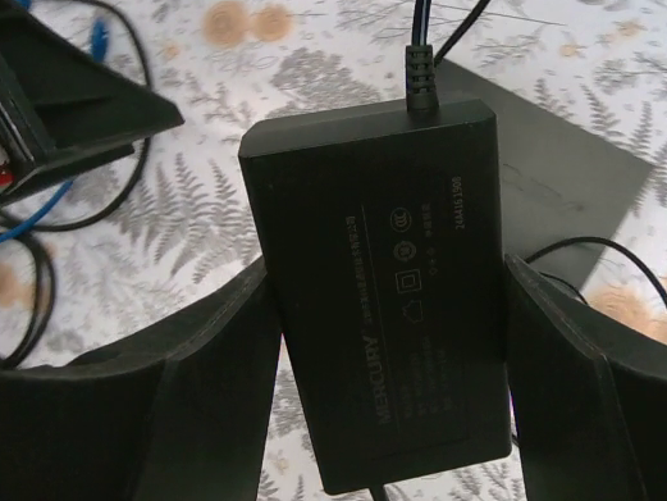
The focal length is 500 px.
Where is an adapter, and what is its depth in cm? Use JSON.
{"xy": [377, 196], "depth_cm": 11.7}
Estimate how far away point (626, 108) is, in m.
0.339
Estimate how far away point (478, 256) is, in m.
0.127
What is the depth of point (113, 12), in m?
0.420
